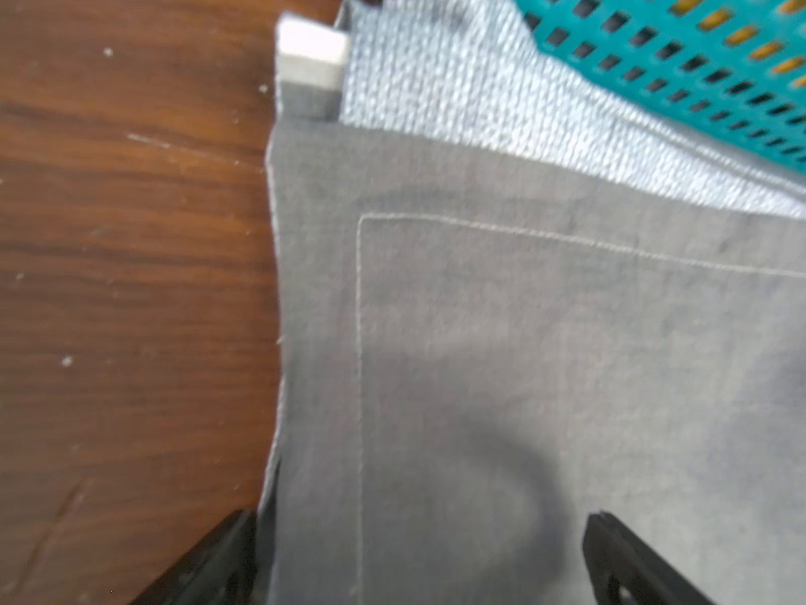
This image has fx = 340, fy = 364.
[request] Up-down offset from the TCP line to the basket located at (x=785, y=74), per the wrist camera (cm)? Use signs: + is down.
[reply] -10.1
[request] How far must the jaws travel forward to reach the level of the basket (cm)?
[reply] 6.6
[request] The basket sideways from the fingers: how far (cm)? Use signs: + is right.
[reply] +11.5
